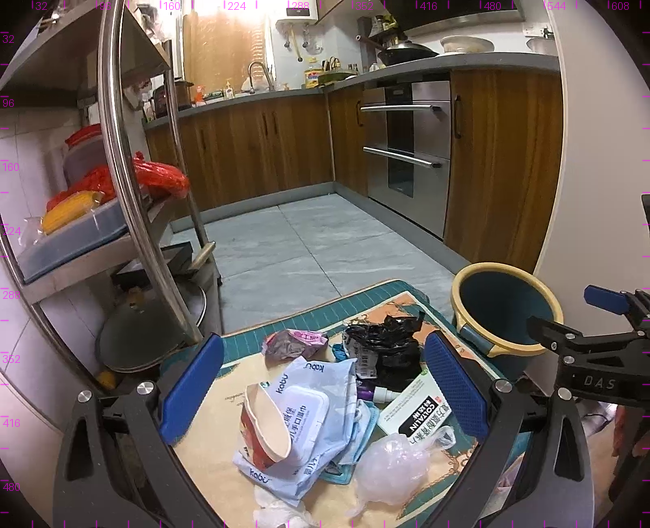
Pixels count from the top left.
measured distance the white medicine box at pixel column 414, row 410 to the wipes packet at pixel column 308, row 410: 5.0 inches
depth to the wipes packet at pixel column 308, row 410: 10.0 inches
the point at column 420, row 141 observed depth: 32.2 inches
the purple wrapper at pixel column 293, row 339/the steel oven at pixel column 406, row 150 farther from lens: the steel oven
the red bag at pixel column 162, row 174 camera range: 16.2 inches
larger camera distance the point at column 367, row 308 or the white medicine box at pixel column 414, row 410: the point at column 367, row 308
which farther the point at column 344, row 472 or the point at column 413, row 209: the point at column 413, row 209
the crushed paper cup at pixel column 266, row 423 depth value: 8.1 inches
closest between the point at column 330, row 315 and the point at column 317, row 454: the point at column 317, row 454
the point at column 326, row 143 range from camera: 62.4 inches
